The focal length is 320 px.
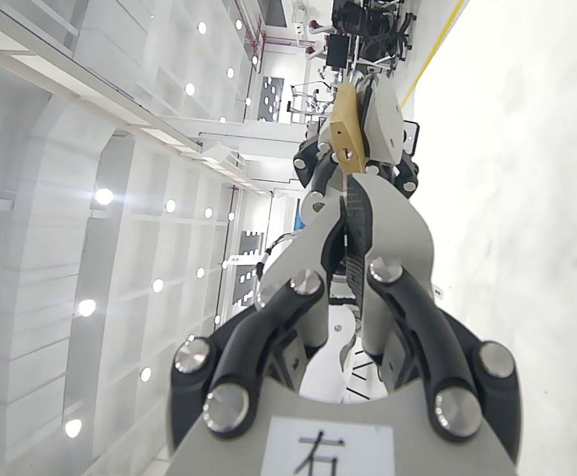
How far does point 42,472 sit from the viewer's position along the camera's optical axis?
3.412 metres

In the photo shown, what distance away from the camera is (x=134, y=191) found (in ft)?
13.814

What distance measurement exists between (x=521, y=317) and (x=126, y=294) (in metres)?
4.702

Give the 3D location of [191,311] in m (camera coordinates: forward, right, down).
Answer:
(5.885, -1.623, 1.223)

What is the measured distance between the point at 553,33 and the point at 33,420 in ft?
14.590

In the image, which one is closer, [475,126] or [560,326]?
[560,326]

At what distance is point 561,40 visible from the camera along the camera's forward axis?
197mm

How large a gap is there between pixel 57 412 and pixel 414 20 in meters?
5.844

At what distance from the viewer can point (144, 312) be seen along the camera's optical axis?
472.8 centimetres

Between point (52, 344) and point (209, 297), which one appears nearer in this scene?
point (52, 344)

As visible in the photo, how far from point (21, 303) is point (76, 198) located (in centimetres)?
106.3

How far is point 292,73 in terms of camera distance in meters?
6.020

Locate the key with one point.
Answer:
[345, 197]

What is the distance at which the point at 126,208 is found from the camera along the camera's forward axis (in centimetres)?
412.3

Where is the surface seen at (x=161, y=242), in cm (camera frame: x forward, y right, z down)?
(489.8, -181.8, 2.4)

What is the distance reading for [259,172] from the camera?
6.525m

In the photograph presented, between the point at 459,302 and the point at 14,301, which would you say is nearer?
the point at 459,302

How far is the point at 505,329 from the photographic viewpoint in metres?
0.292

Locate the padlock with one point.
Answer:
(347,136)
